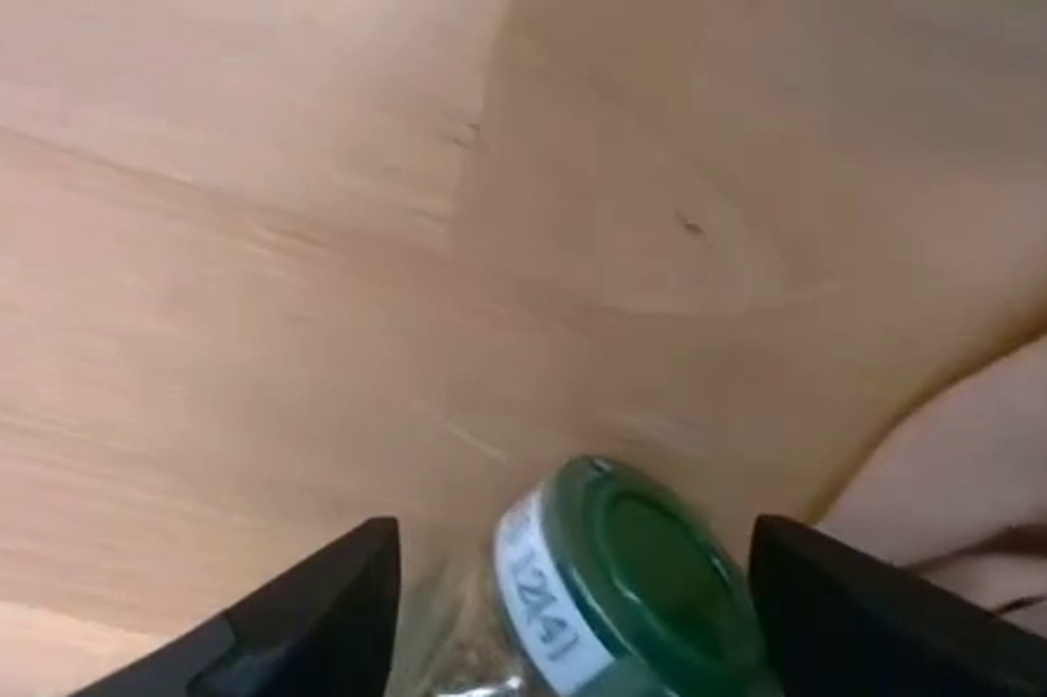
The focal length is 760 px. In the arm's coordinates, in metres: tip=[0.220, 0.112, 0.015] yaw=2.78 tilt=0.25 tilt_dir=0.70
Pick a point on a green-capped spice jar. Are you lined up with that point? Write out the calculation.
Green-capped spice jar: pixel (605, 642)
Spot straight below the gripper: (588, 546)
Offset right in the picture ~ 0.002 m
Offset up in the picture ~ 0.000 m
Picture right, in the arm's axes = (cos(yaw), sin(yaw)) = (cos(2.78), sin(2.78)) = (-0.935, 0.354)
Picture up, in the arm's axes = (-sin(yaw), cos(yaw)) = (-0.354, -0.935)
Move = offset right * picture right + offset up * picture up = 0.002 * (-0.935, 0.354) + 0.000 * (-0.354, -0.935) = (-0.002, 0.001) m
Goal = tip + move = (0.220, 0.112) + (-0.002, 0.001) = (0.218, 0.113) m
Distance to move = sqrt((-0.002)**2 + 0.001**2) = 0.002 m
Lined up (within 0.02 m)? 0.002 < 0.02, so yes
